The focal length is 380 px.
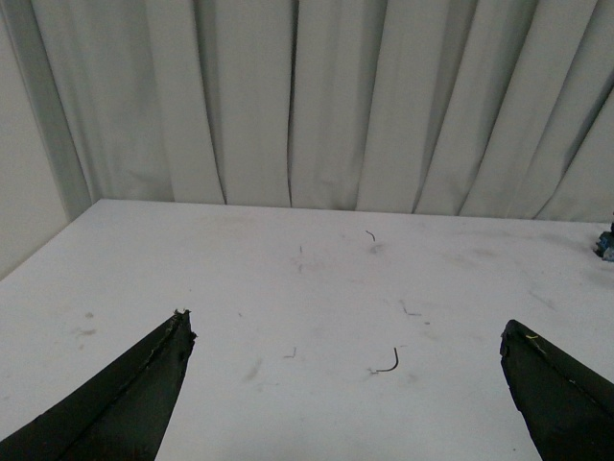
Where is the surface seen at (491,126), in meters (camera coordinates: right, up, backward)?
(0.292, 0.173, -0.601)

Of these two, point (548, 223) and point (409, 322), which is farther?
point (548, 223)

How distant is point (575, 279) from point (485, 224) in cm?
16.9

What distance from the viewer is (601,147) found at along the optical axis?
60.2 centimetres

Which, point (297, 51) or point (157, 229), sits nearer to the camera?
point (297, 51)

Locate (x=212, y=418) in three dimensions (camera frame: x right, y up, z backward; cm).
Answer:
(-8.4, -16.3, -34.1)

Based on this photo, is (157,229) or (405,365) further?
(157,229)

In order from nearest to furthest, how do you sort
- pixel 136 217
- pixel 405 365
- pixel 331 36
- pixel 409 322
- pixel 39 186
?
pixel 405 365 < pixel 409 322 < pixel 331 36 < pixel 39 186 < pixel 136 217

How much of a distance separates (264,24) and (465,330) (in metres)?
0.469

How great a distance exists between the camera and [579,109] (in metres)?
0.565

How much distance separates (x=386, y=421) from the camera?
34.5 cm

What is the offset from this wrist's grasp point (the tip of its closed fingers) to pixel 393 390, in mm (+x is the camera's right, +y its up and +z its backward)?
(77, -130, -273)

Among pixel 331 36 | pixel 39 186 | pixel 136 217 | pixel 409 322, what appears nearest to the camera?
pixel 409 322

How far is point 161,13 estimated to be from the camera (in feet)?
1.659

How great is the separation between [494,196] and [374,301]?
333 mm

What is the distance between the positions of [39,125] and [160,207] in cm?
21.7

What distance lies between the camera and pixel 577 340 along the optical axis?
445mm

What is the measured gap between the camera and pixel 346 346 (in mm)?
422

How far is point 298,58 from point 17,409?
20.18 inches

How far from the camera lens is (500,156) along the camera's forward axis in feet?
2.002

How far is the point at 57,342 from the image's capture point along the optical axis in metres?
0.412

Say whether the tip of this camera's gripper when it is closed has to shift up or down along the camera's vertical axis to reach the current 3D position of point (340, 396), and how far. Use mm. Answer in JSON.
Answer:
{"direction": "down", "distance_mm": 132}

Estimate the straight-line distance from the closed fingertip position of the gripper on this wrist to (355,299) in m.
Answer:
0.400

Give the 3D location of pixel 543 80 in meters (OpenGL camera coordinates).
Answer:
(0.332, 0.218, -0.532)

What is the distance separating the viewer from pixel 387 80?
1.777 feet

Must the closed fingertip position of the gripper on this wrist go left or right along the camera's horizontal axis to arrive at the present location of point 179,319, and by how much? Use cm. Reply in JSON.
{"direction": "left", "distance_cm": 4.0}

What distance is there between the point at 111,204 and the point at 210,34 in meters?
0.356
